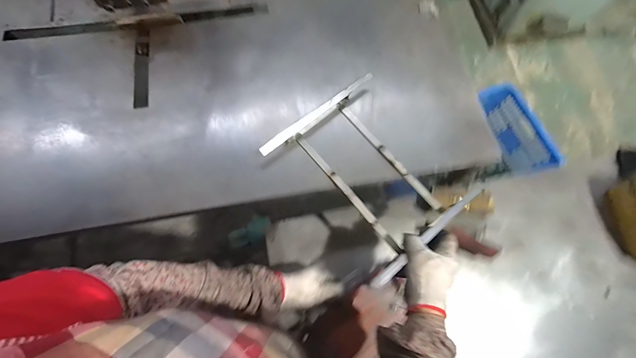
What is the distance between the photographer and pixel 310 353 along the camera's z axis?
51.8 cm

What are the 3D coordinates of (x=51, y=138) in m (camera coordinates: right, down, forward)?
(-0.446, -0.067, 0.497)

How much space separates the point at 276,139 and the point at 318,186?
4.08 inches

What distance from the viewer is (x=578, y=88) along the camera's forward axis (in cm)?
162.7

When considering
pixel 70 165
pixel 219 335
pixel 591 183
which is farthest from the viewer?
pixel 591 183

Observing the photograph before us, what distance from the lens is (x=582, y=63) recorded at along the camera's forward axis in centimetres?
167.6

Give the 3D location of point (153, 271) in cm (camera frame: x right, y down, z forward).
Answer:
(-19.6, 11.0, 35.4)

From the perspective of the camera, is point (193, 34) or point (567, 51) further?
point (567, 51)

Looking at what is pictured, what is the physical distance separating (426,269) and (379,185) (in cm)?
28.0

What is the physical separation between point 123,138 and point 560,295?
0.856m

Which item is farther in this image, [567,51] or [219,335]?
[567,51]

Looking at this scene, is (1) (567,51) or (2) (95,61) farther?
(1) (567,51)

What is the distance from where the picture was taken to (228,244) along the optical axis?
1.230 meters

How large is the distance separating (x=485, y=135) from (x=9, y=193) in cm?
79.4

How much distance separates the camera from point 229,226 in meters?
1.257

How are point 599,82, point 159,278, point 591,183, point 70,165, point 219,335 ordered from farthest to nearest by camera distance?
point 599,82
point 591,183
point 70,165
point 159,278
point 219,335

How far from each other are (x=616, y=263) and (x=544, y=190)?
18.8 centimetres

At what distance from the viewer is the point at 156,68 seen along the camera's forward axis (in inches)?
22.10

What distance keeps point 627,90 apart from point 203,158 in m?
2.147

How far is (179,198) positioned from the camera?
1.556ft

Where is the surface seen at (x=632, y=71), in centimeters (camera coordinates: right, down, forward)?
(171.7, -58.9, 162.3)

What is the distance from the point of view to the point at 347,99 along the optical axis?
1.777 feet

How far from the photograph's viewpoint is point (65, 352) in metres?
0.186
